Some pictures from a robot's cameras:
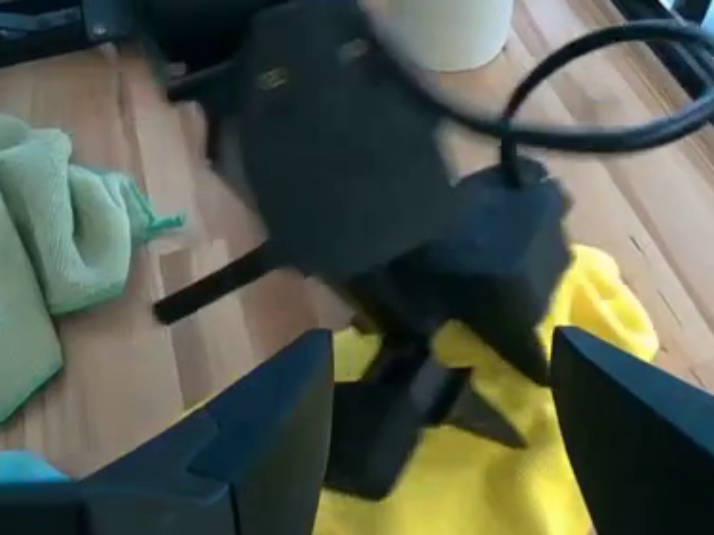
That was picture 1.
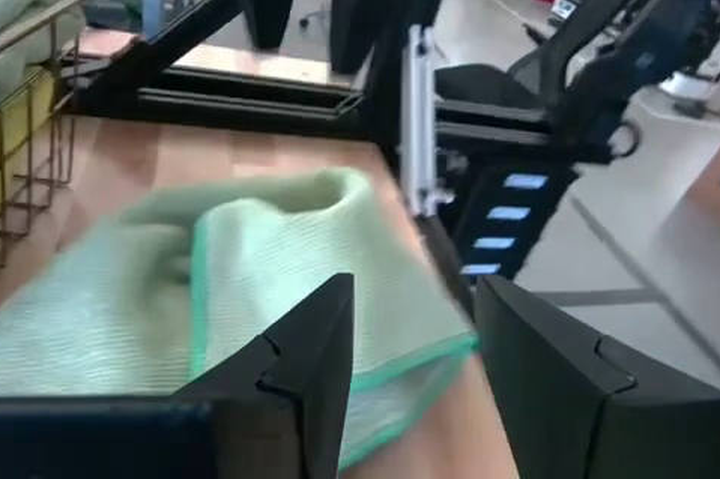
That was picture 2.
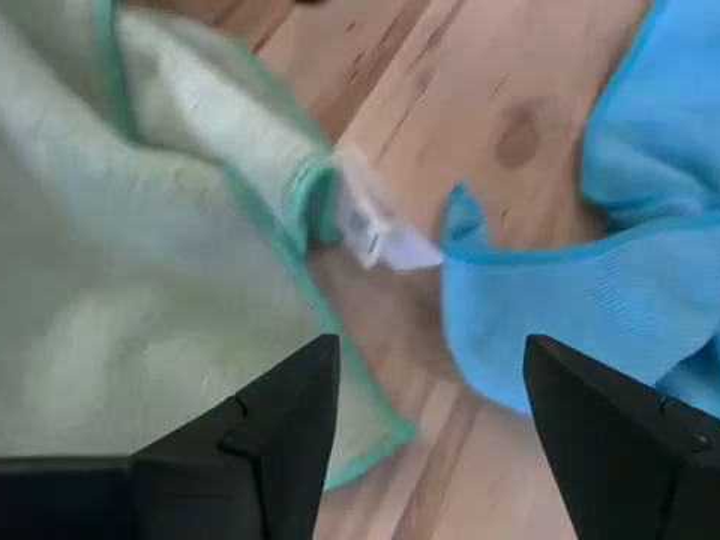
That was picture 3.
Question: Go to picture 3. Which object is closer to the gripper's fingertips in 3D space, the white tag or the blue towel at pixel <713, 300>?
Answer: The white tag.

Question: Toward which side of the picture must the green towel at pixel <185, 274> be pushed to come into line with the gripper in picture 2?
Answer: Right.

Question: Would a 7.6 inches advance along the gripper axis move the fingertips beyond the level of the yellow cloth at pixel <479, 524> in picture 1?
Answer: Yes.

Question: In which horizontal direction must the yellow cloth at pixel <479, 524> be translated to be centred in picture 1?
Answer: Left.

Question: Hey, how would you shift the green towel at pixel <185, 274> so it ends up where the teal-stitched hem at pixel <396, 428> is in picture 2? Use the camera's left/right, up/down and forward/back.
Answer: Right by 3.6 inches, down by 2.7 inches and forward by 0.2 inches.

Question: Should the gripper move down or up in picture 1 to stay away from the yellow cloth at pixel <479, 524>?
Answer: Up.

